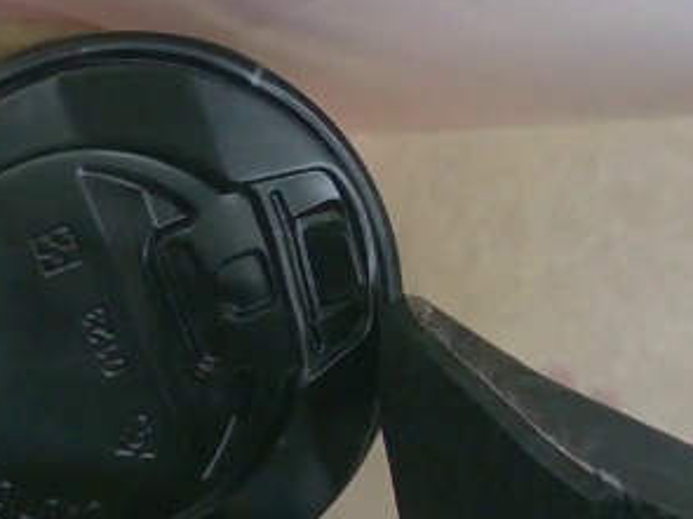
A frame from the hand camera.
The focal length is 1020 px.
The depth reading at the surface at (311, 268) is 152 mm.
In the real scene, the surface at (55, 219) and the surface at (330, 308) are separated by 42 mm, point to point.
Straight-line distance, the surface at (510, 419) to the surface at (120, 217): 67 mm.
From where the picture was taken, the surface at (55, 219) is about 142 mm away.
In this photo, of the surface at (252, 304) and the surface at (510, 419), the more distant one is the surface at (252, 304).
